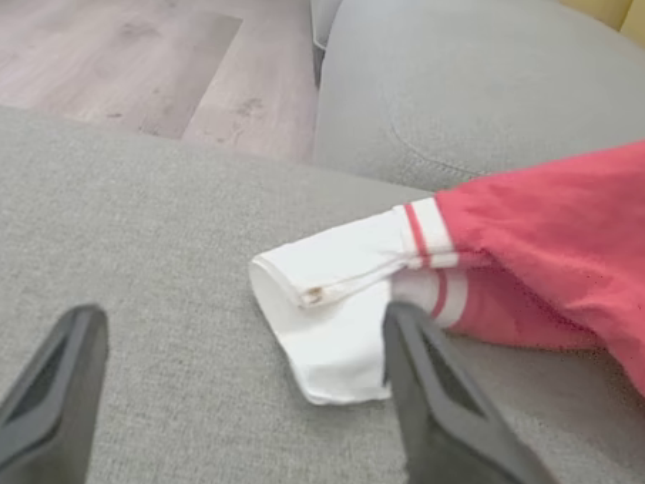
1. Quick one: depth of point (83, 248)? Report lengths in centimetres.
approximately 29.9 cm
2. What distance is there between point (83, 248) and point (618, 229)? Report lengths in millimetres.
approximately 221 mm
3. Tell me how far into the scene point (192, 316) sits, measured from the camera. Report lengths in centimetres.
approximately 27.5 cm
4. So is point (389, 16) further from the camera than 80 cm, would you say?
yes
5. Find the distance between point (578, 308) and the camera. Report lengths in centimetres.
approximately 27.0 cm
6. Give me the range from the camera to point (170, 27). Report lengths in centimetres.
approximately 206.1 cm
